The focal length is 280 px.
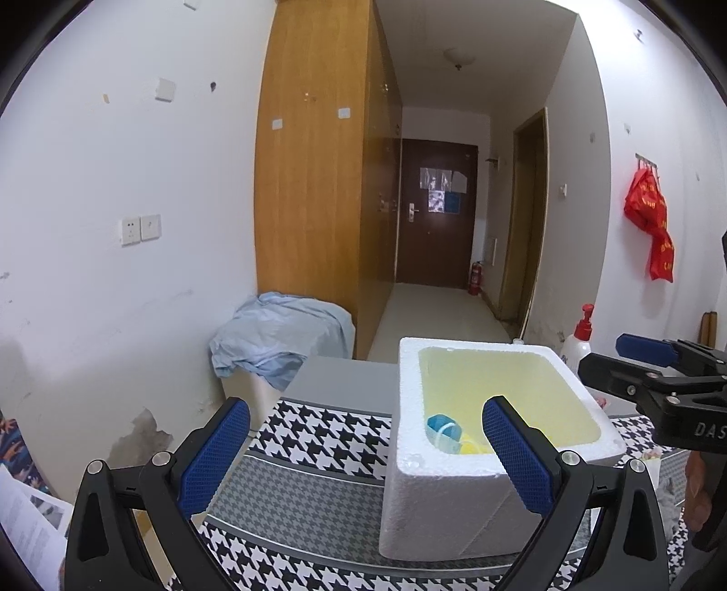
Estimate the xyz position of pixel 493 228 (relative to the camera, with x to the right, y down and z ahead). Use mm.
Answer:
(1575, -1082, 3088)

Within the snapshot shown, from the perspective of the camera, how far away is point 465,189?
10.917ft

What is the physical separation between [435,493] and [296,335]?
3.553 ft

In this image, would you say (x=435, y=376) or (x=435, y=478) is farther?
(x=435, y=376)

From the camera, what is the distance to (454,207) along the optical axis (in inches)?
135.62

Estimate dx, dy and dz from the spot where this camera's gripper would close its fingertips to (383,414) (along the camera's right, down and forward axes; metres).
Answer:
(0.028, 0.115, 0.278)

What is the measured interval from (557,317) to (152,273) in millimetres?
2133

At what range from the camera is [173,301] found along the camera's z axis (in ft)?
2.912

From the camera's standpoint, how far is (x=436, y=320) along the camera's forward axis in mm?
2700

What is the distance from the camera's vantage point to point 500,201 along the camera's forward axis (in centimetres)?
276.9

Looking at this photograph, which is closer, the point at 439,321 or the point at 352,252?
the point at 352,252

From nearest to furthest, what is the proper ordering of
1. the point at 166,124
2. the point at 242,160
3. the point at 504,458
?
the point at 504,458
the point at 166,124
the point at 242,160

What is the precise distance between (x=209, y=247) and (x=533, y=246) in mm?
2416

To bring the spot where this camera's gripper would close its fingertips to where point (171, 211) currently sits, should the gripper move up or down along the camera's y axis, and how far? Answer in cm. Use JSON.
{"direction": "up", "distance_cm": 42.1}

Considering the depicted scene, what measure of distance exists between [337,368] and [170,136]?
1.013 metres

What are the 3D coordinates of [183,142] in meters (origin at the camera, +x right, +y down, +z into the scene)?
(-0.699, -0.663, 0.747)

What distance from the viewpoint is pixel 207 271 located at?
3.529ft

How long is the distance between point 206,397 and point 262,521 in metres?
1.096

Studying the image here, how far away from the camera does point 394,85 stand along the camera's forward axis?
206.3cm

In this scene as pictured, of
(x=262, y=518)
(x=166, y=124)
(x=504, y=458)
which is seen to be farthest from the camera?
(x=166, y=124)

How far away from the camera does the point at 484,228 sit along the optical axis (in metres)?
3.464

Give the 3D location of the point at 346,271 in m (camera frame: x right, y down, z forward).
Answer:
(-0.100, -0.227, 1.402)

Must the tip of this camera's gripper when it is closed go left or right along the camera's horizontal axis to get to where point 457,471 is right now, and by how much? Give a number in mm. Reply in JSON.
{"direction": "right", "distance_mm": 51}

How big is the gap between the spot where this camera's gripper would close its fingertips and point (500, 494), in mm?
114

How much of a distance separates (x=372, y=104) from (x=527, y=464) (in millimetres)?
1696

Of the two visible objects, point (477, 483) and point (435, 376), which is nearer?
point (477, 483)

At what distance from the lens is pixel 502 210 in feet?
8.886
